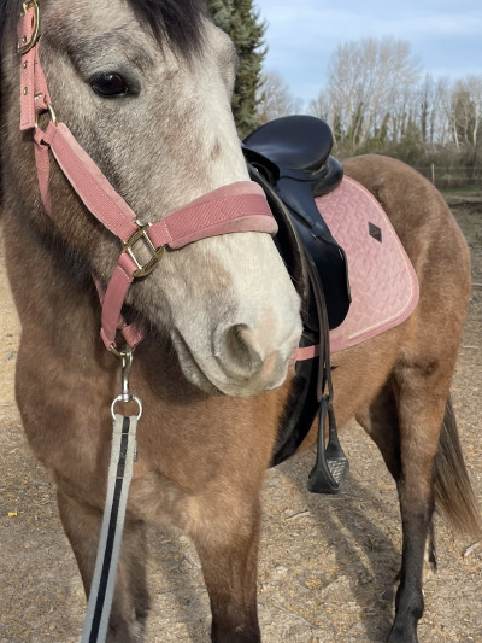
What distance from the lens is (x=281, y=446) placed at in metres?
2.24

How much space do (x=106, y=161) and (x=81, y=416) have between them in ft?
2.21

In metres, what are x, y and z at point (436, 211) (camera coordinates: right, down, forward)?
(0.89, -0.50, 3.11)

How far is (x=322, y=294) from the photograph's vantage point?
211 centimetres

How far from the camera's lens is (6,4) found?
5.42 ft

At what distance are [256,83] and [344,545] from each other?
2309 centimetres

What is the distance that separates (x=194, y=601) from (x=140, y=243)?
2149 millimetres

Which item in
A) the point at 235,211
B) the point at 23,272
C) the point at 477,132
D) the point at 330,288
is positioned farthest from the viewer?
the point at 477,132

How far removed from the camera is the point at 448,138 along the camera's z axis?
51646 millimetres

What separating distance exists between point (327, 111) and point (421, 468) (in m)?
46.1

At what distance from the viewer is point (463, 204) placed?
2125 centimetres

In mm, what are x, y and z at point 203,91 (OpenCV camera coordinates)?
(-78, -472, 1377)

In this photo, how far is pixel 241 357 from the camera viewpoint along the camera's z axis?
1285mm

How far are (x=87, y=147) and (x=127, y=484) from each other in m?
0.69

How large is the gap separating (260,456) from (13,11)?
129cm

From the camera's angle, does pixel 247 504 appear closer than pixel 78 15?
No

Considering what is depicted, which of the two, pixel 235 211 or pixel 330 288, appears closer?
pixel 235 211

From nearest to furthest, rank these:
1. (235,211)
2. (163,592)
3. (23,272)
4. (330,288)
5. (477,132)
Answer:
(235,211) < (23,272) < (330,288) < (163,592) < (477,132)

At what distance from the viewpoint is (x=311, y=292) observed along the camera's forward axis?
6.92 feet

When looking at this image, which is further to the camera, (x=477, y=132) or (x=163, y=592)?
(x=477, y=132)

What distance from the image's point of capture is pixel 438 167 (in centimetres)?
3085

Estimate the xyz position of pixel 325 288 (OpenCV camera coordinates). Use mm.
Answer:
(263, -104, 2144)

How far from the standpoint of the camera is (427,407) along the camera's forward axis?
9.74ft
